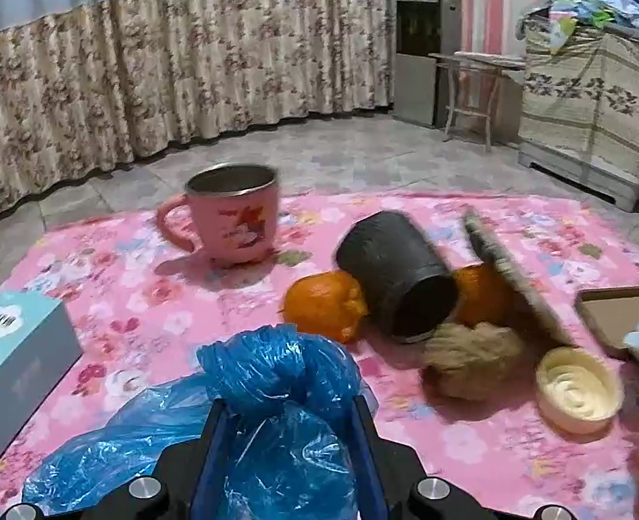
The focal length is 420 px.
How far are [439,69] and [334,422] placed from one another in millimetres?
2824

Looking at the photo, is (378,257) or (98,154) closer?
(378,257)

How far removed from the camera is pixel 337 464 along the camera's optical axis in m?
0.101

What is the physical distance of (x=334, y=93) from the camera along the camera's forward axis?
8.874ft

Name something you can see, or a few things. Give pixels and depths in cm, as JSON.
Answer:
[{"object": "blue plastic bag", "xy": [280, 487], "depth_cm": 9.7}]

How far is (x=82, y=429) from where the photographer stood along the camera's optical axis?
198 millimetres

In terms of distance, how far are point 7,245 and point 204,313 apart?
5.453 feet

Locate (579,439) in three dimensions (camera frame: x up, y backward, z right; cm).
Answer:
(-9.6, -19.0, 15.2)

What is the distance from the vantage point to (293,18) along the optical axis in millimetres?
2298

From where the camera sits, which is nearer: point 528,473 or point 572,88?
point 528,473

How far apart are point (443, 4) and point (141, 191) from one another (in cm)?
217.8

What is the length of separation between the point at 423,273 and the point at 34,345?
239 mm

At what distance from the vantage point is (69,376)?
232 millimetres

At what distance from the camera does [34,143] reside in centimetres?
168.0

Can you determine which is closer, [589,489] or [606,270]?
[589,489]

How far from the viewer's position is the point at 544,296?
0.309 m

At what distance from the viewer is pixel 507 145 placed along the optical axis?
240.7 centimetres

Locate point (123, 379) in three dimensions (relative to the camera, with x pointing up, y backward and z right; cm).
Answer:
(-7.3, -23.4, -12.2)
